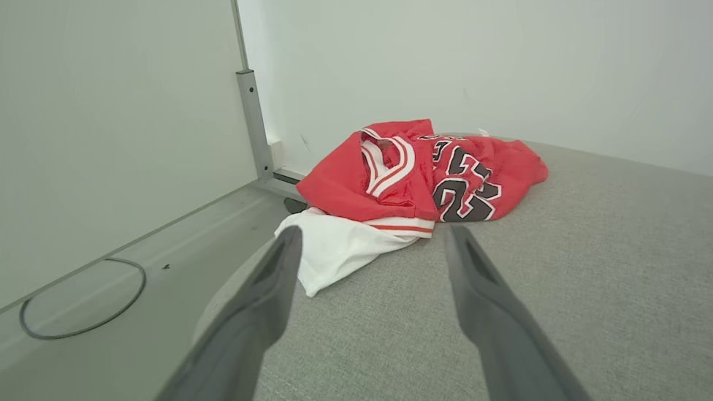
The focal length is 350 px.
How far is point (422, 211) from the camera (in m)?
0.307
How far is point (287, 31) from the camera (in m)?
0.895
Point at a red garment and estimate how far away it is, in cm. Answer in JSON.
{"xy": [405, 177], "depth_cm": 35.1}
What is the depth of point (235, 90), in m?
0.920
